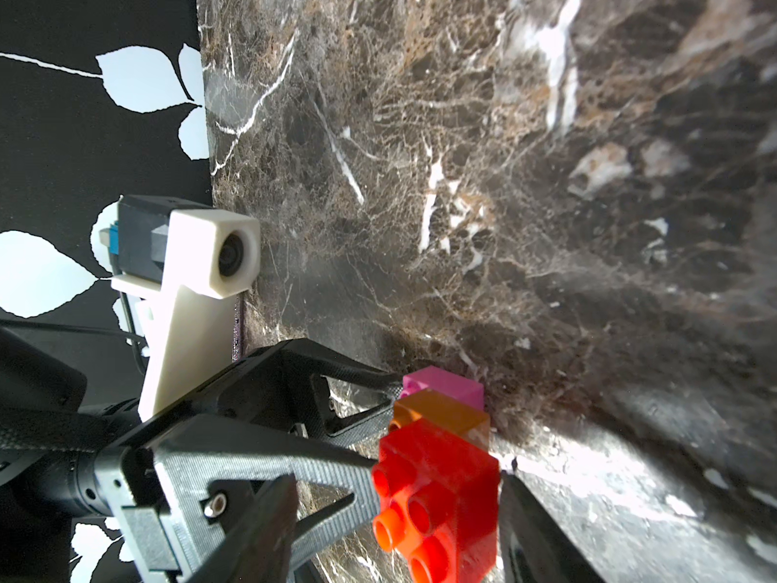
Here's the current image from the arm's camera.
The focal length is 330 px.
Measured at the fingertips, my distance to the red brick at 442,479 is 14 millimeters.
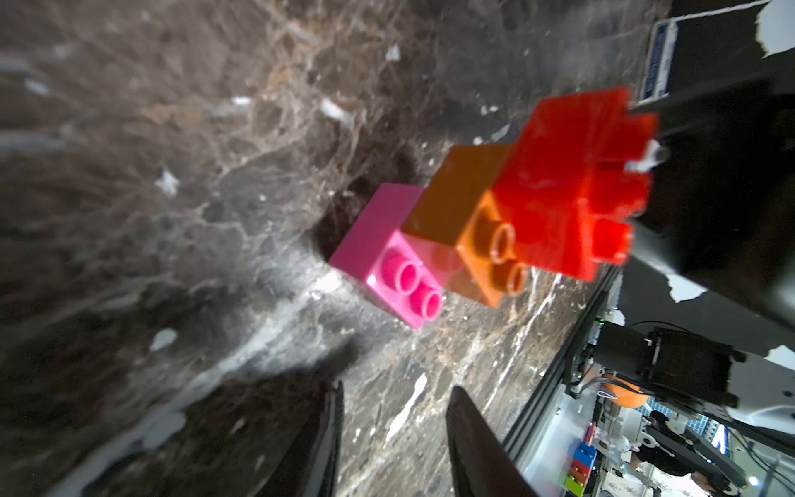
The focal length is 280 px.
Measured at the fingertips, my distance to the red brick at 572,172 is 83 millimeters.
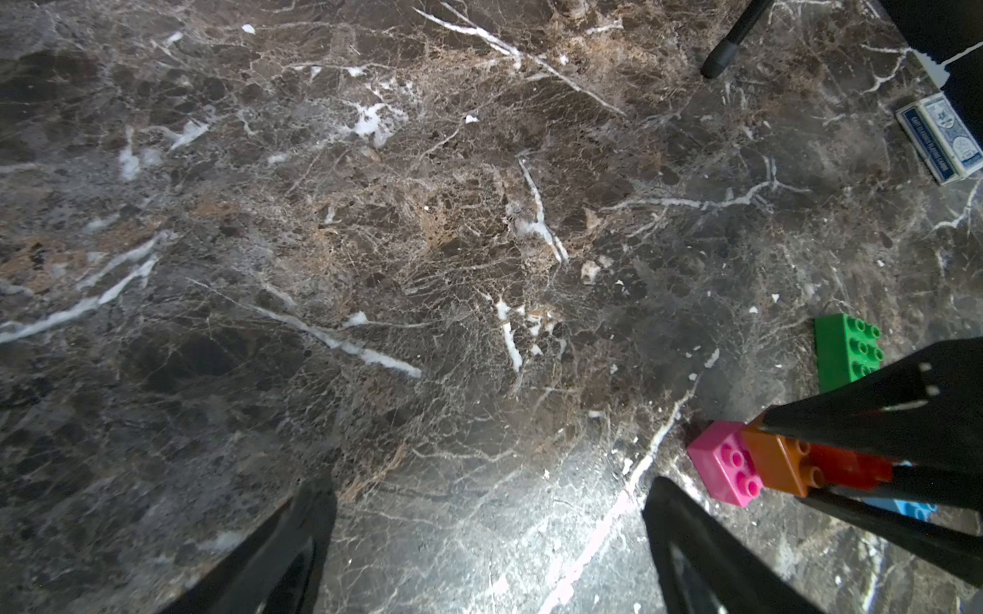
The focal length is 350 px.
Measured at the fingertips, my distance to the lego at 782,462 is 176 millimeters.
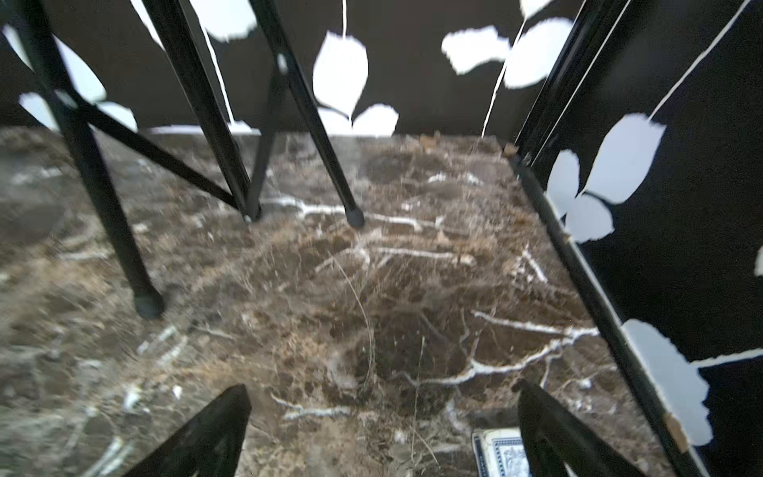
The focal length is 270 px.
Measured at the fingertips, my distance to the small patterned card at 501,452 is 144 millimeters.
